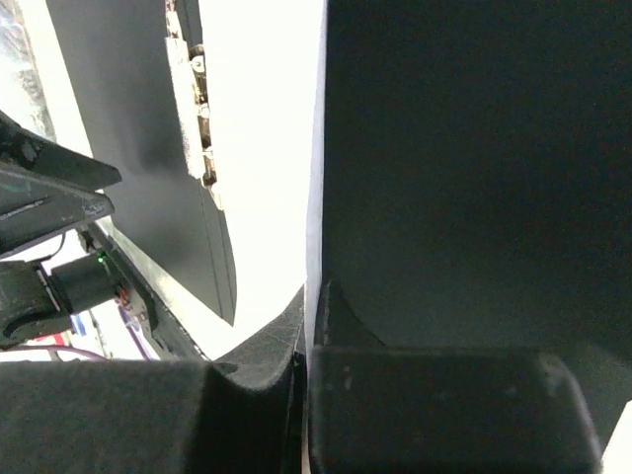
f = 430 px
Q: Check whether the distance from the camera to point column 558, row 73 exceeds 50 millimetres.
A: yes
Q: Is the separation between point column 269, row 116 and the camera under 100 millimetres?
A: no
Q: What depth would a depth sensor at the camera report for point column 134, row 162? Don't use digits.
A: three hundred seventy millimetres
